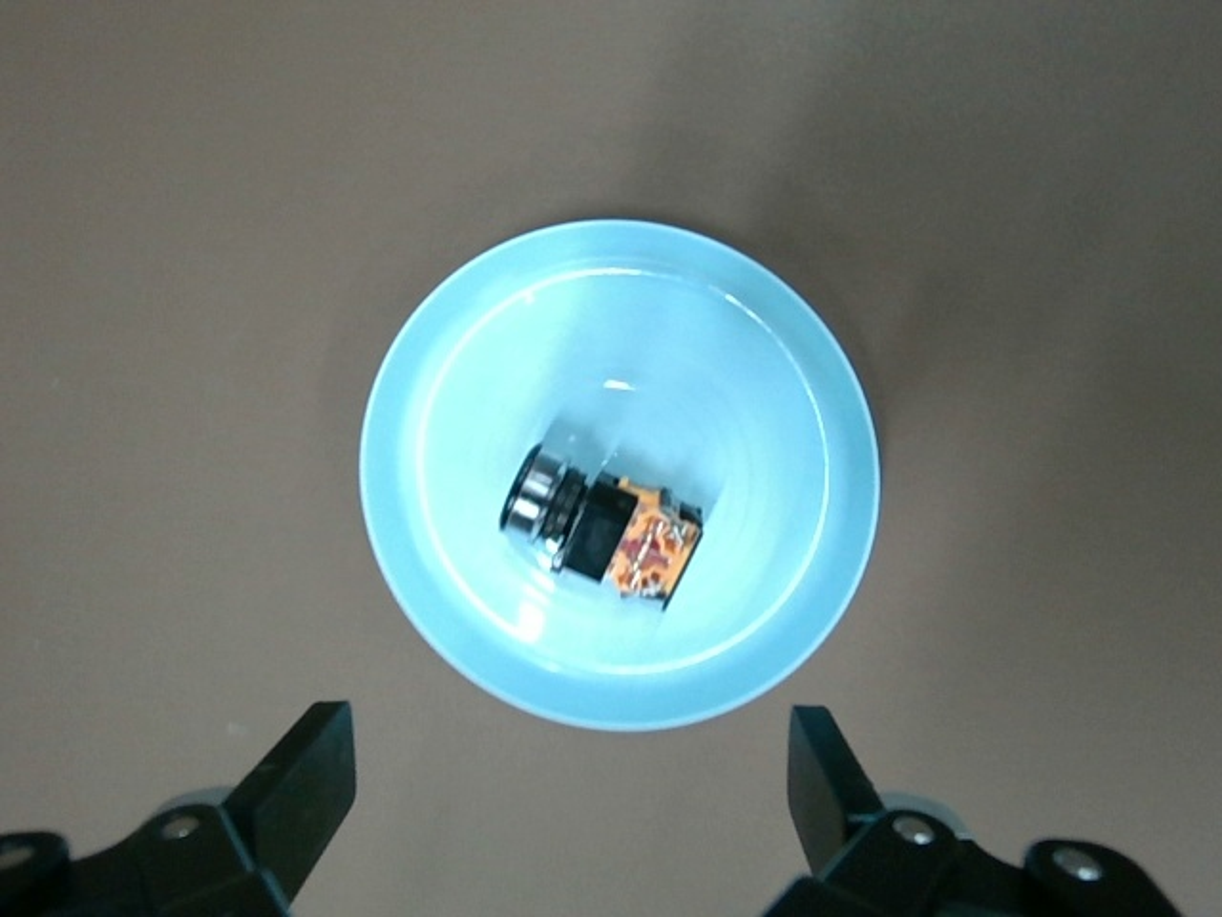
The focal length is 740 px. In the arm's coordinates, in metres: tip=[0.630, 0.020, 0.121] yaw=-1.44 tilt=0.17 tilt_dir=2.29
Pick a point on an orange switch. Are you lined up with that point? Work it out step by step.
Orange switch: pixel (602, 526)
Where the gripper would land: (626, 596)
Error right in the image ≈ -0.007 m
Error up in the image ≈ 0.025 m
Image right, in the arm's axes = (cos(yaw), sin(yaw)) = (cos(-1.44), sin(-1.44)) = (0.130, -0.991)
Image up, in the arm's axes = (-sin(yaw), cos(yaw)) = (0.991, 0.130)
Move = error right · image right + error up · image up = -0.007 · (0.130, -0.991) + 0.025 · (0.991, 0.130) = (0.024, 0.010) m
Goal = tip + move = (0.630, 0.020) + (0.024, 0.010) = (0.654, 0.030) m
Length of the move = √(0.024² + 0.010²) = 0.026 m
Lined up (within 0.02 m)? 0.026 ≥ 0.02, so no
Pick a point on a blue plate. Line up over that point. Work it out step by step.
Blue plate: pixel (396, 446)
Where the gripper would land: (626, 596)
Error right in the image ≈ -0.088 m
Error up in the image ≈ 0.049 m
Image right, in the arm's axes = (cos(yaw), sin(yaw)) = (cos(-1.44), sin(-1.44)) = (0.130, -0.991)
Image up, in the arm's axes = (-sin(yaw), cos(yaw)) = (0.991, 0.130)
Move = error right · image right + error up · image up = -0.088 · (0.130, -0.991) + 0.049 · (0.991, 0.130) = (0.037, 0.094) m
Goal = tip + move = (0.630, 0.020) + (0.037, 0.094) = (0.667, 0.114) m
Length of the move = √(0.037² + 0.094²) = 0.101 m
Lined up to begin with (within 0.02 m)? 0.101 ≥ 0.02, so no
